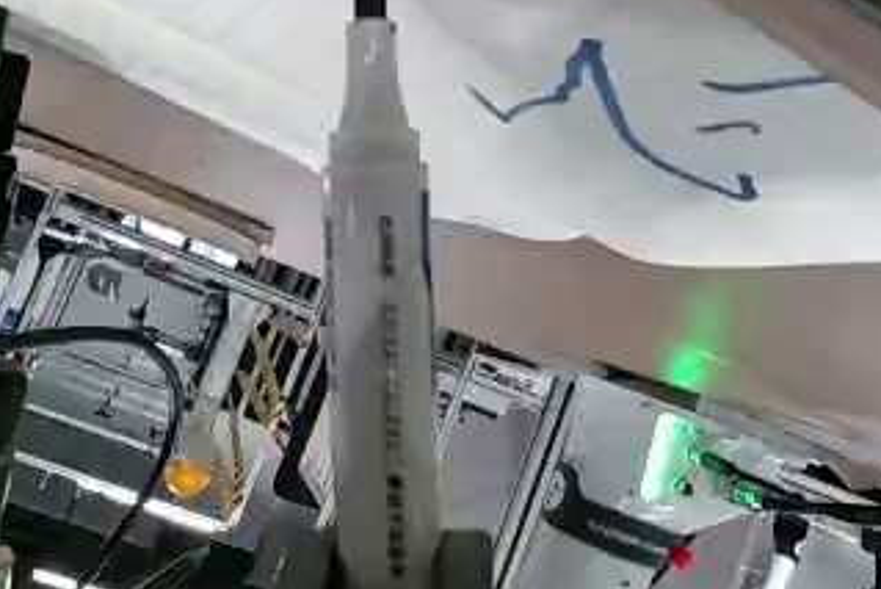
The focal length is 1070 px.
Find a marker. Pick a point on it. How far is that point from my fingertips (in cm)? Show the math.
Where the fingertips would meet: pixel (397, 573), depth: about 15.6 cm
Marker: pixel (376, 192), depth: about 13.5 cm
Ahead = object depth - fingertip depth = 13.5 - 15.6 = -2.1 cm
Right of the fingertips: about -0.1 cm
Down from the fingertips: about -5.5 cm
Distance = sqrt(ahead^2 + right^2 + down^2) = sqrt((-2.1)^2 + (-0.1)^2 + (-5.5)^2) = 5.9 cm
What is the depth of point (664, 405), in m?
0.90
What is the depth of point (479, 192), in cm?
28.4
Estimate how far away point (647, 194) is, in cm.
21.7
